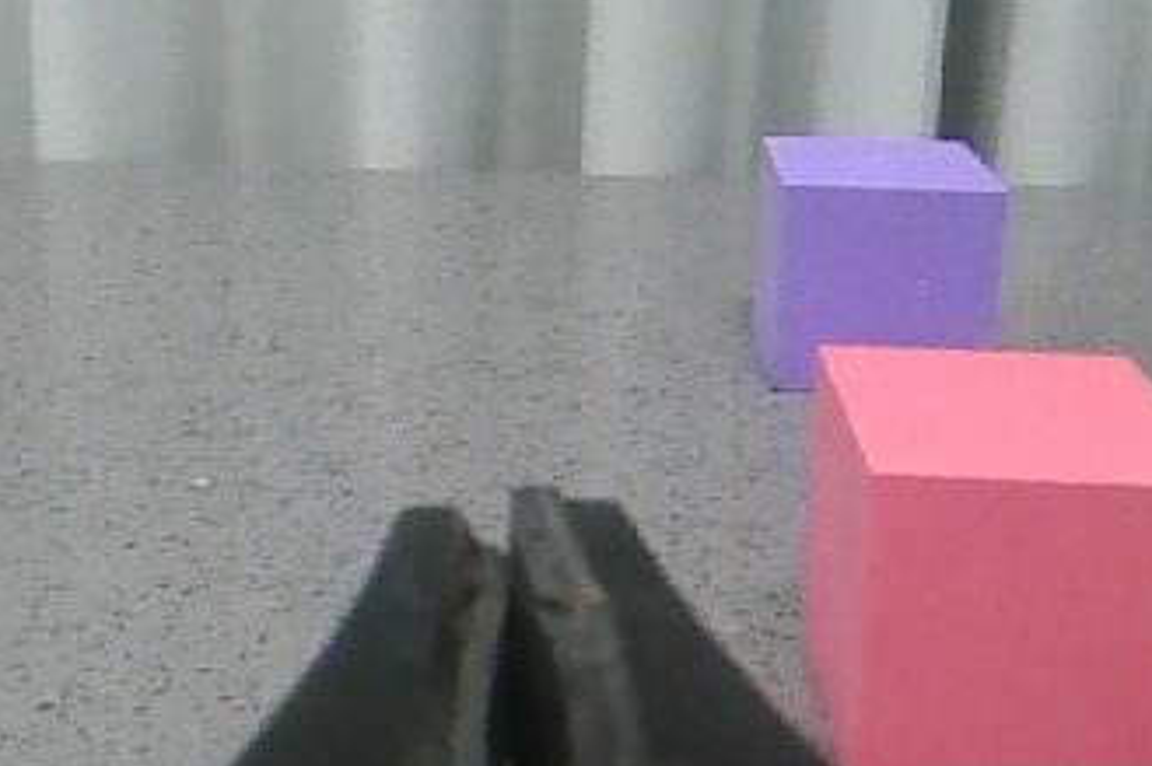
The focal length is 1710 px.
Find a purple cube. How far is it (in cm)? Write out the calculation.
Location: (884, 232)
Endpoints: (761, 262), (999, 262)
Size in the image = 999 − 761 = 238 px
True size ≈ 6.4 cm
Depth = focal length × true size ÷ size in the image = 1710 × 6.4 ÷ 238 = 46.0 cm
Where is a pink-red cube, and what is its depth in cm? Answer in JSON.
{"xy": [1024, 515], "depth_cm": 28.1}
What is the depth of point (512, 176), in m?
0.715
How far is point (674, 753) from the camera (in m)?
0.083
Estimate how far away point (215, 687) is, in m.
0.326
